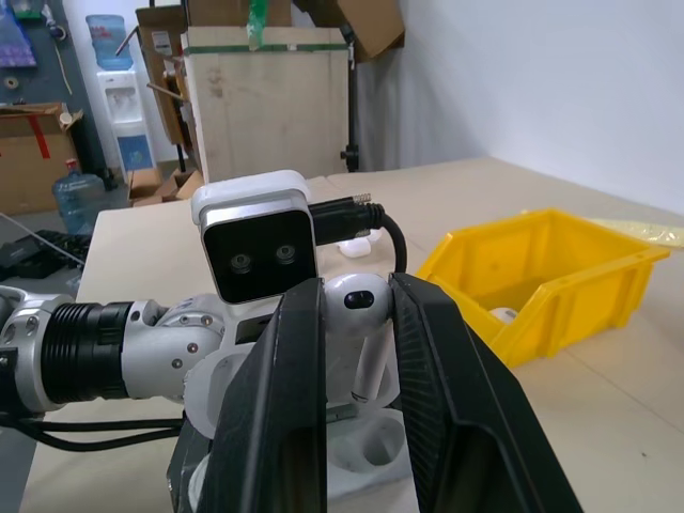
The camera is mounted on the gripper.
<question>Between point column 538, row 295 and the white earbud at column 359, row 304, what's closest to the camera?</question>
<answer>That would be the white earbud at column 359, row 304.</answer>
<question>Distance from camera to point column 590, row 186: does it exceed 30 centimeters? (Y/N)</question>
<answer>Y</answer>
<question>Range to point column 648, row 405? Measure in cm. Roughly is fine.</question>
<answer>I'd estimate 31 centimeters.</answer>
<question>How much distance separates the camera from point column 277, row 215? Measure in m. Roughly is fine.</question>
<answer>0.16 meters or so.</answer>
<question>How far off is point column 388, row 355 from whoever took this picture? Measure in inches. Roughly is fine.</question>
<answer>Approximately 4 inches.</answer>
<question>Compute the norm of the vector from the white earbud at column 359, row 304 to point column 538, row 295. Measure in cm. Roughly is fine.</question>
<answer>26 centimeters or so.</answer>
